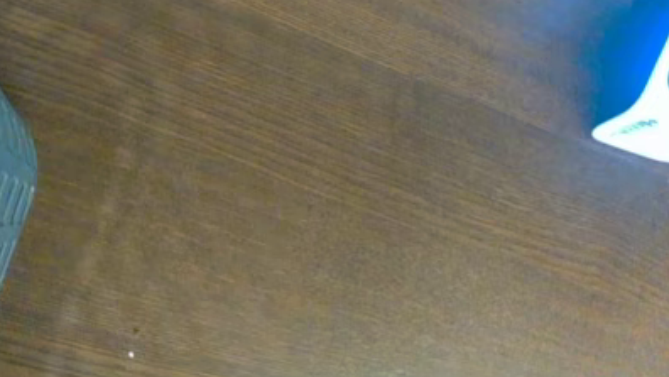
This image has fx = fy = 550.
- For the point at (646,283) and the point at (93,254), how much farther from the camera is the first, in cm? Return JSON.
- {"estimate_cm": 10.2}
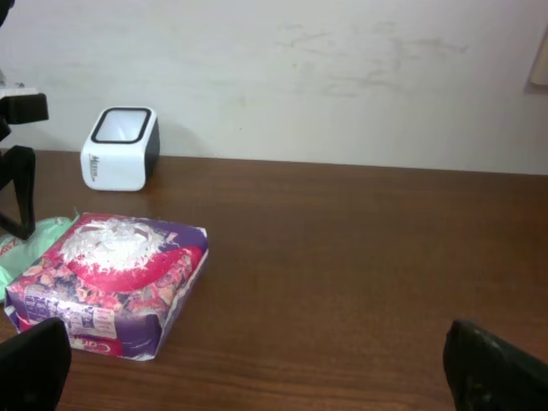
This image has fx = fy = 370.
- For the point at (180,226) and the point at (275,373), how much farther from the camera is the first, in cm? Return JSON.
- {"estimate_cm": 7.0}
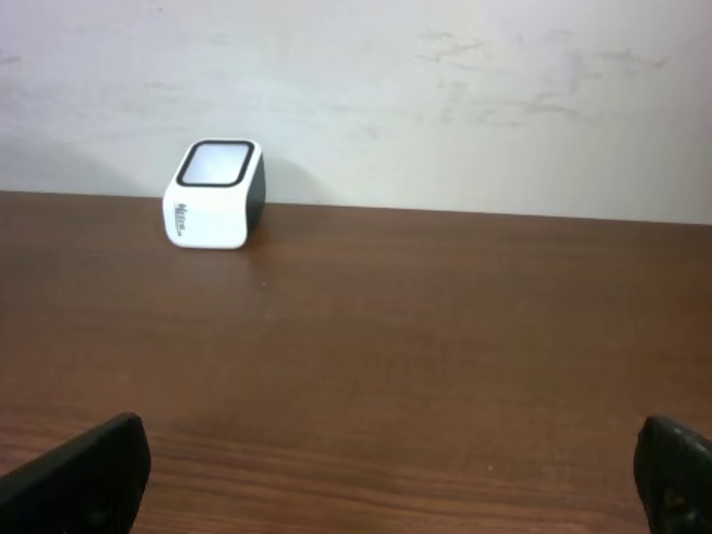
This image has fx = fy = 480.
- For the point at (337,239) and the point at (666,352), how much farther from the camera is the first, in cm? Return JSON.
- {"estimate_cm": 18.3}
